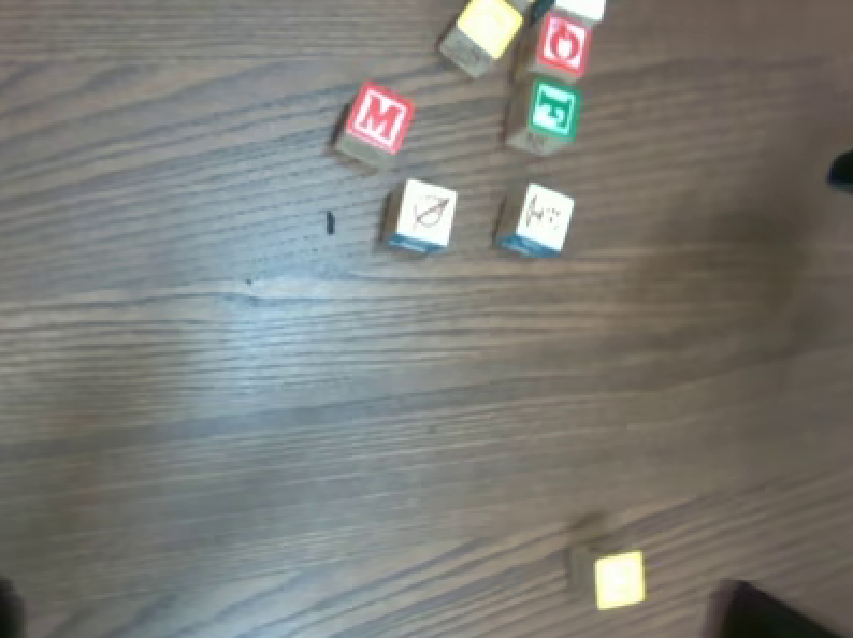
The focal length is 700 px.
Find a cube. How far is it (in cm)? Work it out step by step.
Pixel: (536, 215)
Edge pixels: (525, 253), (544, 187)
Apparent size = sqrt((544 - 525)**2 + (253 - 187)**2) = 69 px
Physical size ~ 3.8 cm
Depth = focal length * physical size / apparent size = 700 * 3.8 / 69 = 38.6 cm
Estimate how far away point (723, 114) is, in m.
0.455
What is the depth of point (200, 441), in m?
0.378
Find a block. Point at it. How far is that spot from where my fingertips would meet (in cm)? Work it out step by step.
Where the fingertips would meet: at (347, 618), depth ~ 9.5 cm
Block: at (426, 200), depth ~ 37.5 cm
Ahead = object depth - fingertip depth = 37.5 - 9.5 = 28.0 cm
Right of the fingertips ~ 3.9 cm
Down from the fingertips ~ -12.5 cm
Total distance = sqrt(ahead**2 + right**2 + down**2) = sqrt(28.0**2 + 3.9**2 + (-12.5)**2) = 30.9 cm
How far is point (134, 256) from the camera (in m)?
0.369
